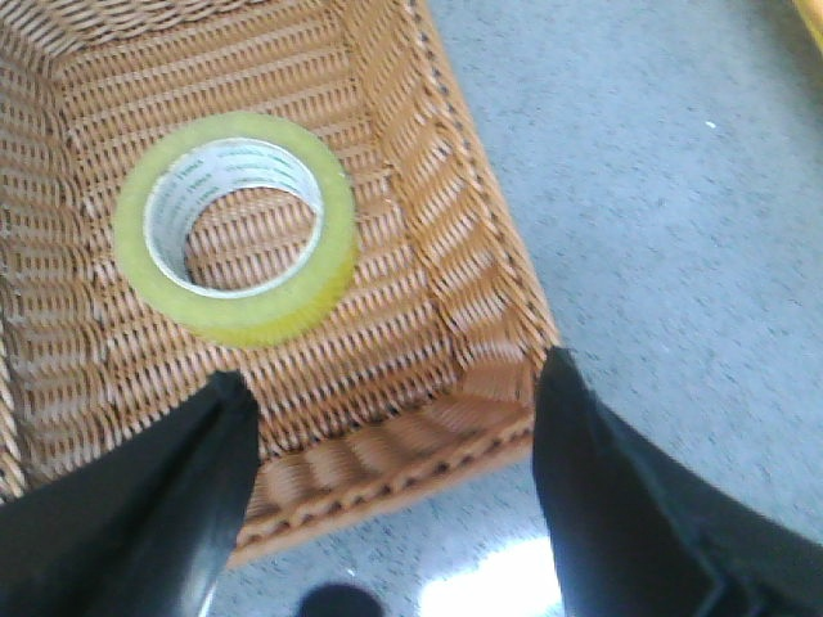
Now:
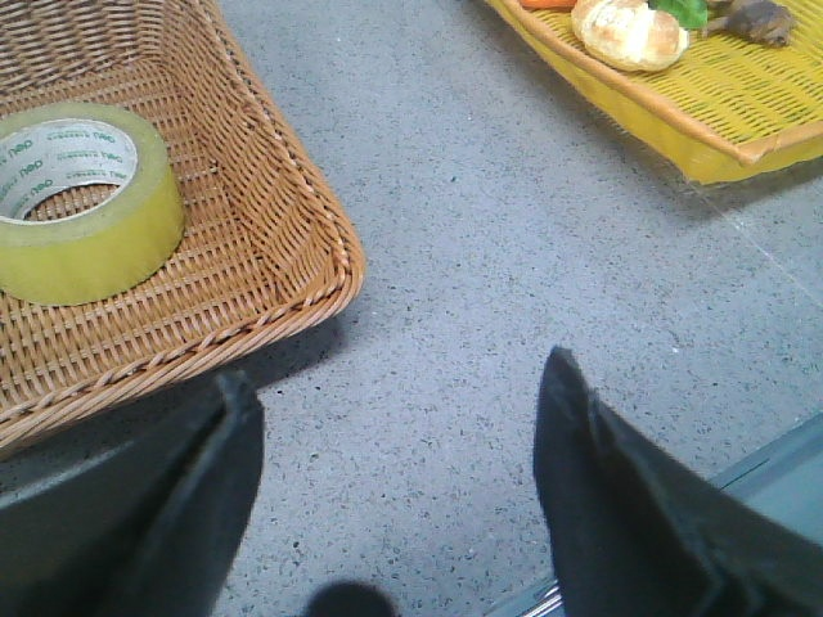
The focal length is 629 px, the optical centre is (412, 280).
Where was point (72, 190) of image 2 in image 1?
[237, 192]
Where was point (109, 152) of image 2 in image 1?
[283, 171]
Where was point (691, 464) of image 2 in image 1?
out of view
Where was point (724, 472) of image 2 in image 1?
out of view
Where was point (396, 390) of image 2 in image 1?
hidden
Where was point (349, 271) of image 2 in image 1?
hidden
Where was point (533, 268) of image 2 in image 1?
[738, 343]
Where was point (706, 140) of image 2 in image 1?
out of view
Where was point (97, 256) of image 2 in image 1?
[279, 326]
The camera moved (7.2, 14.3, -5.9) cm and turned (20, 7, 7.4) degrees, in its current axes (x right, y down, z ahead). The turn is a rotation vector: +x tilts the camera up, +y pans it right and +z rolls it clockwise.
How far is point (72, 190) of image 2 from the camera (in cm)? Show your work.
Same point in image 1: (237, 192)
Lens distortion: small
Without the rotation = (237, 192) rotated by (-20, -7, -7.4) degrees = (150, 445)
Disparity in y = 445 - 190 = 255 px
Pixels from centre = 445 - 280 = 165 px
Depth = (focal length * move down - pixels from centre * move ahead) / disparity = (629 * 14.3 - 165 * (-5.9)) / 255 = (8994.7 - (-973.5)) / 255 = 9968.2 / 255 = 39.1 cm
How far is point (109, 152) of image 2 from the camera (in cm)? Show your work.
Same point in image 1: (283, 171)
Lens distortion: small
Without the rotation = (283, 171) rotated by (-20, -7, -7.4) degrees = (200, 416)
Disparity in y = 416 - 152 = 264 px
Pixels from centre = 416 - 280 = 136 px
Depth = (focal length * move down - pixels from centre * move ahead) / disparity = (629 * 14.3 - 136 * (-5.9)) / 264 = (8994.7 - (-802.4)) / 264 = 9797.1 / 264 = 37.1 cm
